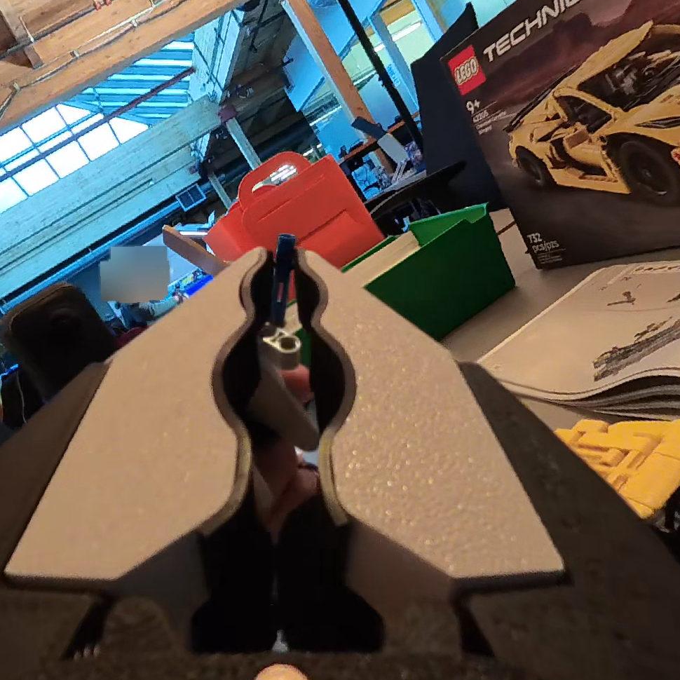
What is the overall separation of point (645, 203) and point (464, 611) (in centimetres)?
54.9

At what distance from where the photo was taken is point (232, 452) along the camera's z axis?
7.9 cm

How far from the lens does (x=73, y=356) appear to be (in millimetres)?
273

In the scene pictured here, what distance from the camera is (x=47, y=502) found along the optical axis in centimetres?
7.0

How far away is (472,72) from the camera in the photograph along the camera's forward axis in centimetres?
58.8

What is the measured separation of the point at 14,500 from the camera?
0.228 ft

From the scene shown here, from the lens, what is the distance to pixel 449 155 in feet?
4.982

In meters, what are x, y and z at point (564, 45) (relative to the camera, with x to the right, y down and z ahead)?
(0.190, -0.259, 0.501)

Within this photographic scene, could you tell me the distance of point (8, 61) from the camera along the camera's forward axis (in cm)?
437.1

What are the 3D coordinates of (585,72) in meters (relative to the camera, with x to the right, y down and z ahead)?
(0.207, -0.234, 0.499)

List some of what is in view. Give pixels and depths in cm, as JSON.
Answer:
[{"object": "grey beam", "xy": [283, 342], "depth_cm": 16.5}, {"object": "green bin", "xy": [442, 268], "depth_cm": 62.9}, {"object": "yellow panel", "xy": [631, 457], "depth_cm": 22.5}]

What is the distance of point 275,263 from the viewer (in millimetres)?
140
